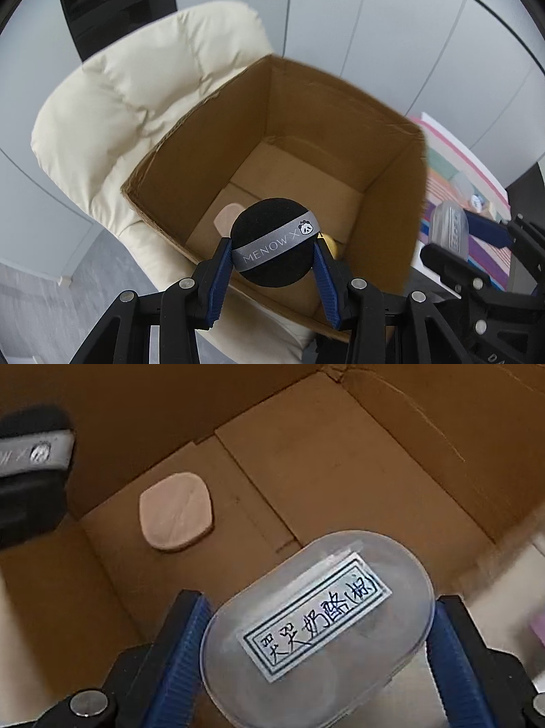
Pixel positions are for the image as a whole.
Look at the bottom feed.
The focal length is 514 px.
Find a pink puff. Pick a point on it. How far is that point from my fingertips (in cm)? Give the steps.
Where the fingertips would meet: pixel (318, 615), depth ≈ 12.9 cm
Pink puff: pixel (178, 513), depth ≈ 41.2 cm
Ahead = object depth - fingertip depth = 41.2 - 12.9 = 28.3 cm
Right of the fingertips ≈ -11.2 cm
Down from the fingertips ≈ -0.5 cm
Distance = sqrt(ahead^2 + right^2 + down^2) = sqrt(28.3^2 + (-11.2)^2 + (-0.5)^2) = 30.4 cm
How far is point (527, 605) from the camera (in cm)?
39.3
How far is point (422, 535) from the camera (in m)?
0.42
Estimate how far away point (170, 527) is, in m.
0.41
